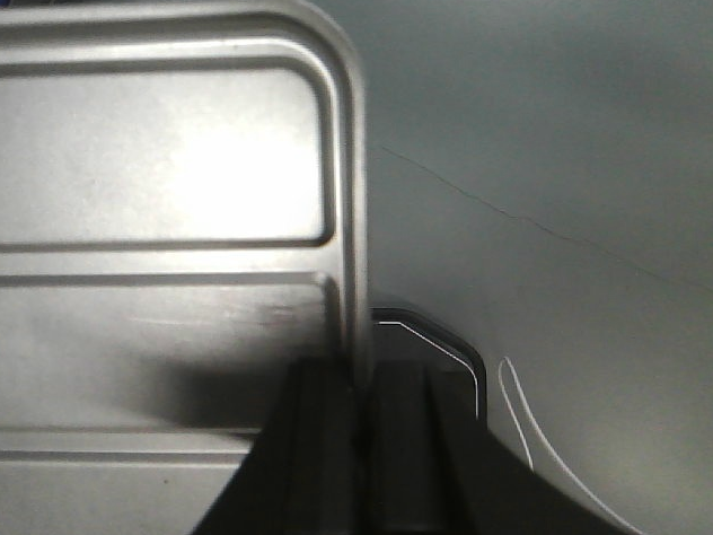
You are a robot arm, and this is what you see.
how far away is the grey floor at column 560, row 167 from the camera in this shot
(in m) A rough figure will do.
0.92 m

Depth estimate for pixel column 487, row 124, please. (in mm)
918 mm

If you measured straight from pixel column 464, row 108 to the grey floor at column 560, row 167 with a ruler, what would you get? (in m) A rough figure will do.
0.19 m

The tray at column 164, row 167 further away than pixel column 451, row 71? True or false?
false

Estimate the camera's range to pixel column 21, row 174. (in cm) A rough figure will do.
12 cm

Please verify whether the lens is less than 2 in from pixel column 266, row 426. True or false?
false

